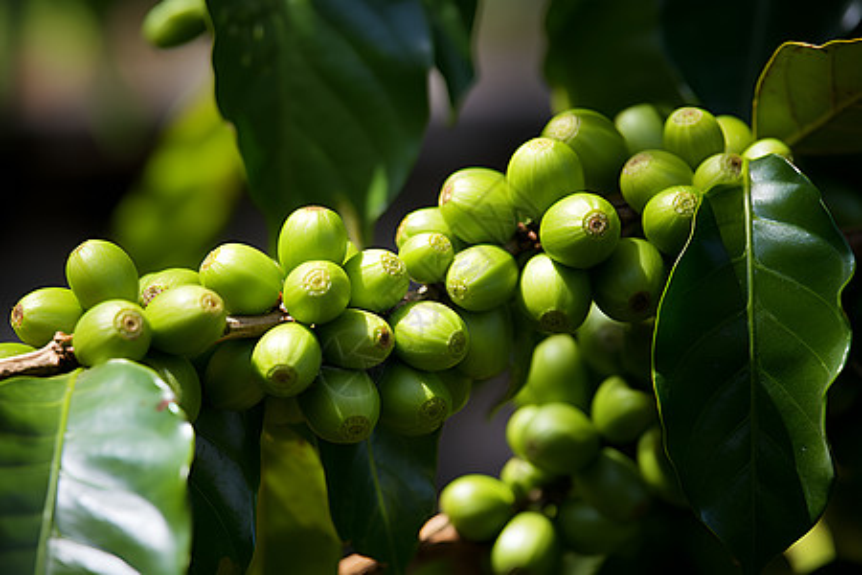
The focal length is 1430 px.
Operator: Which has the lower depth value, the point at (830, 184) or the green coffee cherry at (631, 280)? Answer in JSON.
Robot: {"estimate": "green coffee cherry at (631, 280)"}
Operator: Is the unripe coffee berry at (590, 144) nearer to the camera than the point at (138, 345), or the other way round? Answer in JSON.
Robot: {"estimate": "point at (138, 345)"}
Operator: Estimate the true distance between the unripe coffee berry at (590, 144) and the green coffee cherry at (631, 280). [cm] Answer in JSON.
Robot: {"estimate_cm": 2.7}
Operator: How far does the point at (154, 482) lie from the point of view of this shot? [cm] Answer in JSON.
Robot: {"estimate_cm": 19.5}
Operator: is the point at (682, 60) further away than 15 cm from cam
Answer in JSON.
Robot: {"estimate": true}
